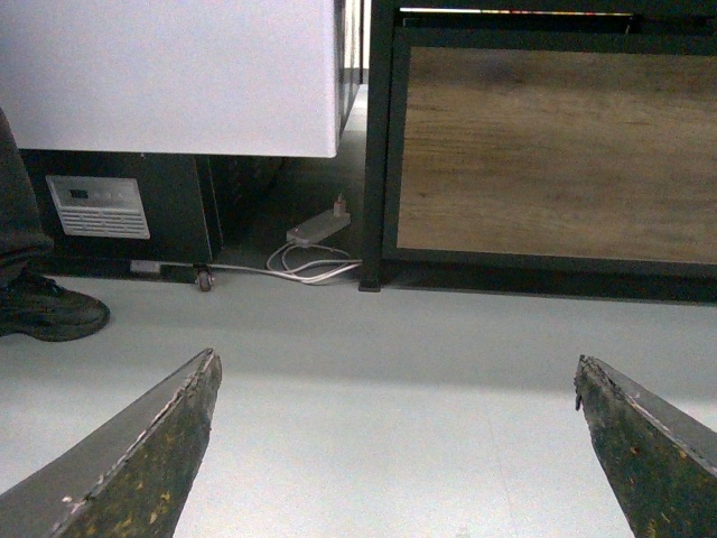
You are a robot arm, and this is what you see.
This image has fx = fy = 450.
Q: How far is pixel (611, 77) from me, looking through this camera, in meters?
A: It's roughly 0.804 m from the lens.
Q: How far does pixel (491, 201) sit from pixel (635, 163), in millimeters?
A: 285 mm
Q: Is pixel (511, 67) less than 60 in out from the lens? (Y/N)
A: Y
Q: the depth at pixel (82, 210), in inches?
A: Close to 40.1 in.
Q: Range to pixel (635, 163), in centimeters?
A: Estimated at 87.5 cm.
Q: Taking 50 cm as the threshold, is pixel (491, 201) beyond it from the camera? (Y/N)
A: Y
